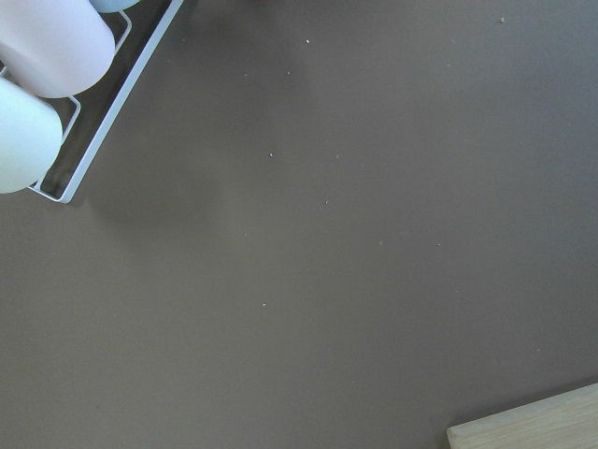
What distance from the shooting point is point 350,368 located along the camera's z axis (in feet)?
1.251

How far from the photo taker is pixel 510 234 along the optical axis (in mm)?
390

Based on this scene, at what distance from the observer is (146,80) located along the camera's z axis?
1.320ft

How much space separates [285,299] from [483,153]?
0.732ft

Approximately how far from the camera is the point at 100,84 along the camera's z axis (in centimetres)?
39.9

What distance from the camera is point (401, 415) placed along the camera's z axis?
378 mm

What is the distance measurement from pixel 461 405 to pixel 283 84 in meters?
0.327

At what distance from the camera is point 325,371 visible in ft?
1.251

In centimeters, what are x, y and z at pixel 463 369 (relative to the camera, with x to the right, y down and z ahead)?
(14.4, 12.5, 38.1)

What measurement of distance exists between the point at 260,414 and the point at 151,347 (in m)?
0.112

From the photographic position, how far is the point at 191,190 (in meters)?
0.394

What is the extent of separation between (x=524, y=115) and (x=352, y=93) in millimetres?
159

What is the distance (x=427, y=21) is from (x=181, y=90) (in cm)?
23.8

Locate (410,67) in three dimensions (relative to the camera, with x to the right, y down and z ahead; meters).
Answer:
(0.103, -0.147, 0.402)

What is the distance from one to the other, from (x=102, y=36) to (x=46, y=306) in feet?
0.776

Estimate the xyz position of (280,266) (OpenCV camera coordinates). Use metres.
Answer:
(-0.017, 0.035, 0.389)

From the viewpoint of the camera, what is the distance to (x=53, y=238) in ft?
1.283

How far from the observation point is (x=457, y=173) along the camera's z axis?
0.395 metres
